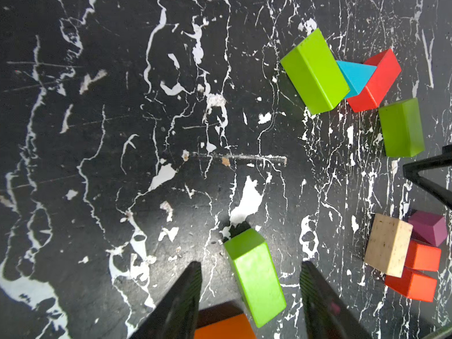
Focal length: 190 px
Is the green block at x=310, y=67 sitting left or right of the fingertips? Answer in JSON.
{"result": "right"}
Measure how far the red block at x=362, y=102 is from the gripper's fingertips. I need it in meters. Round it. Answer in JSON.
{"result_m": 0.19}
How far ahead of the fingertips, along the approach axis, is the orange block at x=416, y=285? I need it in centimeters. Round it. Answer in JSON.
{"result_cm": 8}
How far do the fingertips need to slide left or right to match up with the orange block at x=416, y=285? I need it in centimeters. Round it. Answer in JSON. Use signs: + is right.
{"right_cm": 20}
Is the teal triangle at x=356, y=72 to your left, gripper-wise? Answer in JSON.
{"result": false}
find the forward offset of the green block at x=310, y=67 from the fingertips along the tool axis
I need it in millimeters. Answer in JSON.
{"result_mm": 115}
